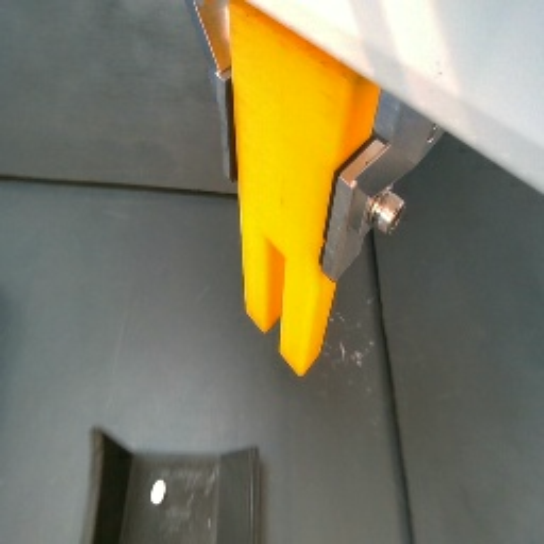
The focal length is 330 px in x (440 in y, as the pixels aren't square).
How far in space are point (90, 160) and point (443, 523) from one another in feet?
1.351

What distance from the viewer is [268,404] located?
29.1 centimetres

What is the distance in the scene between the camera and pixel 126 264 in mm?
338

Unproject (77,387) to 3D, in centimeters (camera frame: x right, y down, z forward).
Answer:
(-16.4, 7.4, 28.8)

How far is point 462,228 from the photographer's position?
0.289m

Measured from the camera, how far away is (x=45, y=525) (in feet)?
0.812

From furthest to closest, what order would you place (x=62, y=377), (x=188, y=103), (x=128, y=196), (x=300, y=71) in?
(x=128, y=196) > (x=188, y=103) > (x=62, y=377) > (x=300, y=71)

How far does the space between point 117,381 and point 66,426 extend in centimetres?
4.6

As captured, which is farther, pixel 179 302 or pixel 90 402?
pixel 179 302

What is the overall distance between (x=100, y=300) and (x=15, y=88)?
19.5 cm

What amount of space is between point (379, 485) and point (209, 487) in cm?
13.7

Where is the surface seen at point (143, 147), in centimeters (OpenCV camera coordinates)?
(-13.2, -10.3, 35.8)

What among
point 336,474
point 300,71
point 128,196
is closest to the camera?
point 300,71

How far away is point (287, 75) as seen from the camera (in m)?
0.098

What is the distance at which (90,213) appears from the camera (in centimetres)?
36.0

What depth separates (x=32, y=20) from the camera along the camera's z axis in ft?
1.083

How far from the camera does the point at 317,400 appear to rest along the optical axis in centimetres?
29.4

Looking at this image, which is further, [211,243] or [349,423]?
[211,243]

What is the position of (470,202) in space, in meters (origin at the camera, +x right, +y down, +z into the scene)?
(0.181, -0.047, 0.291)

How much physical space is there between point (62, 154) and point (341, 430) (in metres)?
0.357

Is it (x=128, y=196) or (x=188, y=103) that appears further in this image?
(x=128, y=196)

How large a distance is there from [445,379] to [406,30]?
0.253m

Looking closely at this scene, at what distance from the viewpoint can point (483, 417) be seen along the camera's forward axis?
239 mm
